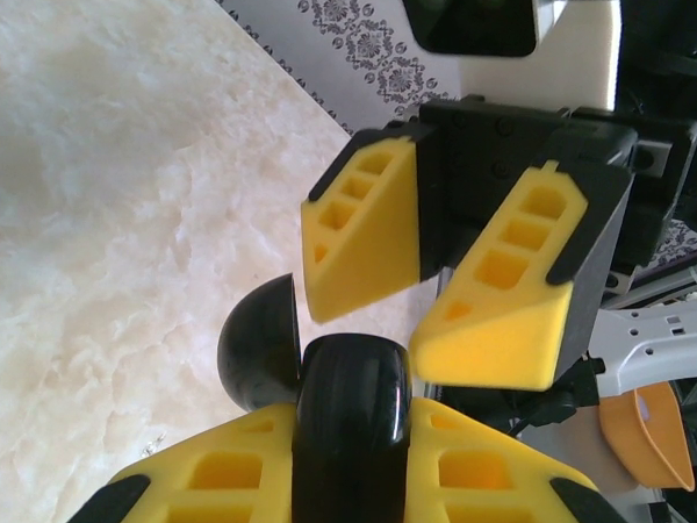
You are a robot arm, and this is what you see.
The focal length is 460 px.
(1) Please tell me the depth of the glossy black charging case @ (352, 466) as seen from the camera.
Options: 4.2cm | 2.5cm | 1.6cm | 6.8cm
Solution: 6.8cm
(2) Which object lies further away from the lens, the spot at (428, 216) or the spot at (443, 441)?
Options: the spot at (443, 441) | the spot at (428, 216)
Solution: the spot at (428, 216)
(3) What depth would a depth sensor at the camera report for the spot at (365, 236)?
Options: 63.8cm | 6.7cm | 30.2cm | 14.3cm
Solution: 14.3cm
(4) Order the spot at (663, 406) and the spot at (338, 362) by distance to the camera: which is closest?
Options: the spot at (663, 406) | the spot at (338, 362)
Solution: the spot at (338, 362)
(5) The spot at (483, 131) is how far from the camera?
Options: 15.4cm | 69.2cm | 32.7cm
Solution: 15.4cm
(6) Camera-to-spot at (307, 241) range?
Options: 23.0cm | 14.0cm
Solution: 14.0cm
